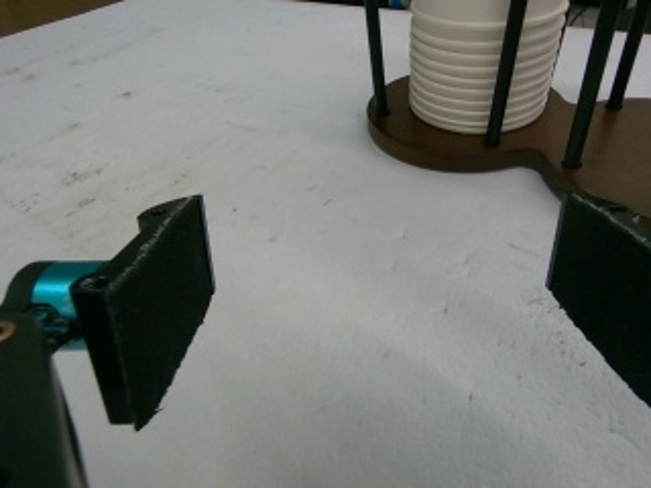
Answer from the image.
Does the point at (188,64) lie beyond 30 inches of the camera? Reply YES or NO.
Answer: NO
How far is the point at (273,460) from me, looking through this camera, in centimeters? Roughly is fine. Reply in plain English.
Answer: From where the picture was taken, the point at (273,460) is about 12 centimeters away.
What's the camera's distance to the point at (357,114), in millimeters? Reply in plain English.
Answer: The point at (357,114) sits 269 millimeters from the camera.
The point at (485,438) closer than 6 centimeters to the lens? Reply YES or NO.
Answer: NO
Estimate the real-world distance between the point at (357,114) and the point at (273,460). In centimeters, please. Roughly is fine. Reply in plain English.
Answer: The point at (357,114) and the point at (273,460) are 20 centimeters apart.
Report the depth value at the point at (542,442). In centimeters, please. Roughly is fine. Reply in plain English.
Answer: The distance between the lens and the point at (542,442) is 12 centimeters.
